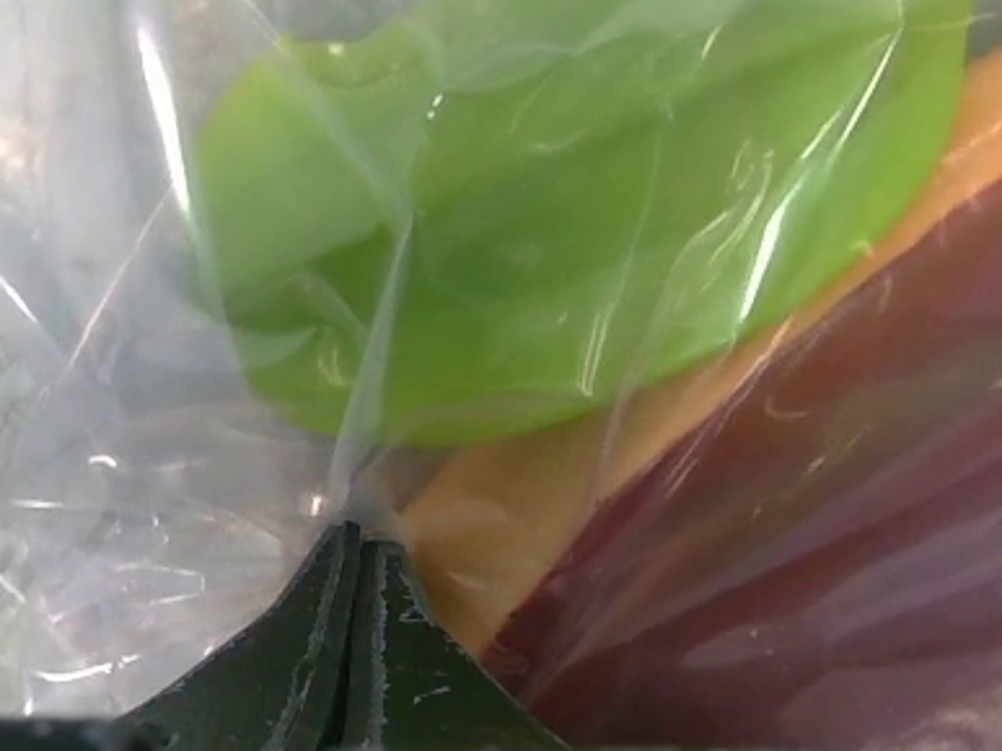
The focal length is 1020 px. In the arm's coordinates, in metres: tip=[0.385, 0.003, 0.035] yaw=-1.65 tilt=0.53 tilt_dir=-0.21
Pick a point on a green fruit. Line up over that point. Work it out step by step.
Green fruit: at (490, 213)
Where the gripper would land: (363, 494)
Gap right in the picture ≈ 0.019 m
Gap up in the picture ≈ 0.047 m
Picture right, in the arm's axes = (cos(yaw), sin(yaw)) = (cos(-1.65), sin(-1.65)) = (-0.079, -0.997)
Picture up, in the arm's axes = (-sin(yaw), cos(yaw)) = (0.997, -0.079)
Move = gap right × picture right + gap up × picture up = 0.019 × (-0.079, -0.997) + 0.047 × (0.997, -0.079) = (0.045, -0.023) m
Target = tip + move = (0.385, 0.003) + (0.045, -0.023) = (0.430, -0.020) m
Length of the move = √(0.045² + (-0.023)²) = 0.051 m
Lined up before the move (within 0.02 m)? 0.051 ≥ 0.02, so no
